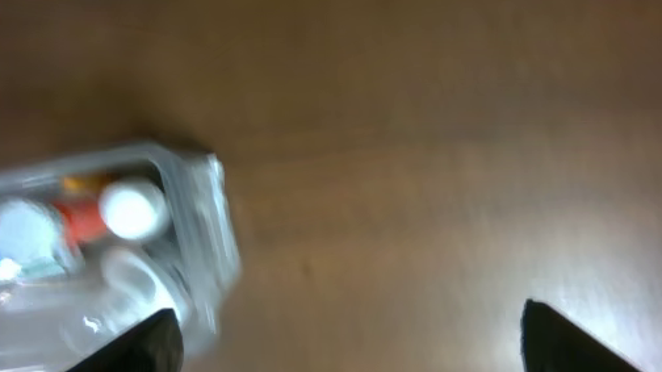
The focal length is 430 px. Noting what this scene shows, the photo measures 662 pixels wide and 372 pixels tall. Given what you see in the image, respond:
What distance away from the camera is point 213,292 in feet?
0.909

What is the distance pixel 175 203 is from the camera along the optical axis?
25.1 centimetres

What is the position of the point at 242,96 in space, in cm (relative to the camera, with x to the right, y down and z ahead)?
(-7.0, -7.1, 33.6)

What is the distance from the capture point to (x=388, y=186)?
13.24 inches

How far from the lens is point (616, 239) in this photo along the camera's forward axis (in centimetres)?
32.7

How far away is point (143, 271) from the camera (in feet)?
0.845

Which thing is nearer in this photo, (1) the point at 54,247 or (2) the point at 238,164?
(1) the point at 54,247

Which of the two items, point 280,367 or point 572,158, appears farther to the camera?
point 280,367

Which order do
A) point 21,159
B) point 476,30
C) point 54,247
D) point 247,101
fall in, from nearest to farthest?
point 54,247
point 476,30
point 247,101
point 21,159

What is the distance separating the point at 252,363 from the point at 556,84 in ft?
1.098

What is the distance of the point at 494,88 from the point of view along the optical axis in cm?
31.6

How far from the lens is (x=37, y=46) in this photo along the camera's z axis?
34.5 centimetres

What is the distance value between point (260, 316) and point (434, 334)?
0.146m

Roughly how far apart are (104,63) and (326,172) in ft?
0.658

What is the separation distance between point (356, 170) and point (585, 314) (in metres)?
0.216

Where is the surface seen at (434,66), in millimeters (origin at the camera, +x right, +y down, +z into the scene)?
(78, -90, 318)

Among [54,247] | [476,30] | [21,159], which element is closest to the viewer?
[54,247]

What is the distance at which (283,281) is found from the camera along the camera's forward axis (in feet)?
1.178

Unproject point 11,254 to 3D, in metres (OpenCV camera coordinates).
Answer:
(-0.164, 0.035, 0.218)

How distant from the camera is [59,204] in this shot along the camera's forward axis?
0.752 ft

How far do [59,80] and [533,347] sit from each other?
391 millimetres

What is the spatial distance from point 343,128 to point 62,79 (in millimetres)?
235

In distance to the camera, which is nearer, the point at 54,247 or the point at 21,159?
the point at 54,247
